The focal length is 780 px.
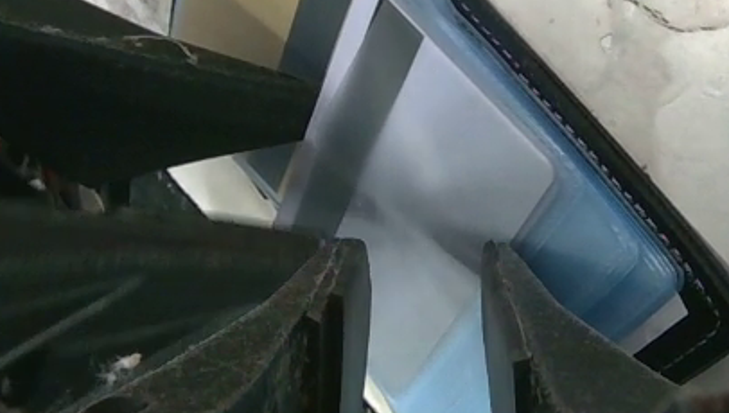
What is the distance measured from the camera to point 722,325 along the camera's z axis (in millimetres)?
119

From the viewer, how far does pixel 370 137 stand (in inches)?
6.63

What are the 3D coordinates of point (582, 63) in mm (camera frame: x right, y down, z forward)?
(36, -24, 125)

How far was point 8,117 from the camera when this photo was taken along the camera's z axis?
0.168 meters

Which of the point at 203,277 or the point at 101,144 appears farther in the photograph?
the point at 101,144

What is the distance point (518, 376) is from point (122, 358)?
0.100 meters

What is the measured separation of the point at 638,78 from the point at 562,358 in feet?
0.173

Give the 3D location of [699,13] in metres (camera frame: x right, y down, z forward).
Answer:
(0.048, -0.028, 0.106)

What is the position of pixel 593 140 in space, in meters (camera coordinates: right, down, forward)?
(0.039, -0.011, 0.127)

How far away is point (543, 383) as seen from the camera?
0.259ft

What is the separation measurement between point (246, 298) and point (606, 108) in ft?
0.263

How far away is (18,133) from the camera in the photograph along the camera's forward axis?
0.173 meters

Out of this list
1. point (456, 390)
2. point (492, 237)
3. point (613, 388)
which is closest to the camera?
point (613, 388)

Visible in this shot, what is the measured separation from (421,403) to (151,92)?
93mm

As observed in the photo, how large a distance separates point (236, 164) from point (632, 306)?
14.1 centimetres

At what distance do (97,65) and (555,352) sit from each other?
110mm

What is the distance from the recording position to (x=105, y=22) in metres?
0.160

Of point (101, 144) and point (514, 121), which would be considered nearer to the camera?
point (514, 121)

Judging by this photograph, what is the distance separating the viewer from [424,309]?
0.573 feet

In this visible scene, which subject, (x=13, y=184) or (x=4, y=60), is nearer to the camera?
(x=4, y=60)

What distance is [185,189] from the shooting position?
0.278m

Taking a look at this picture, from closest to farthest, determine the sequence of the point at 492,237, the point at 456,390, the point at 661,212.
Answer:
the point at 661,212
the point at 492,237
the point at 456,390

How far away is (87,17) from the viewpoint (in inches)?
6.24
